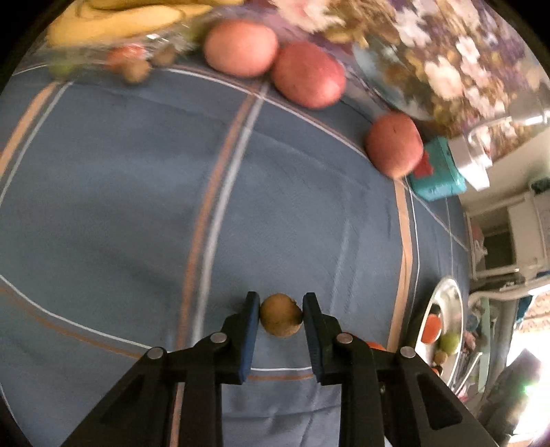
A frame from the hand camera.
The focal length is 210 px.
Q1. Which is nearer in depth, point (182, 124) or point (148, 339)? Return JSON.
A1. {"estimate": "point (148, 339)"}

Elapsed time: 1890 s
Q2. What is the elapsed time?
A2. 1890 s

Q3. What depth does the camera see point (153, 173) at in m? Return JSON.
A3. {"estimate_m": 0.117}

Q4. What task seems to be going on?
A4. moving fruit on a table

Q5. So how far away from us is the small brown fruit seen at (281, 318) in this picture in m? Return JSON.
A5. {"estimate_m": 0.109}

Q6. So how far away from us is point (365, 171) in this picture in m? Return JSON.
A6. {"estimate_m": 0.213}

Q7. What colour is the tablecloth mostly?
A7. dark blue-grey

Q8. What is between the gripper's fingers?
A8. a small round brown fruit

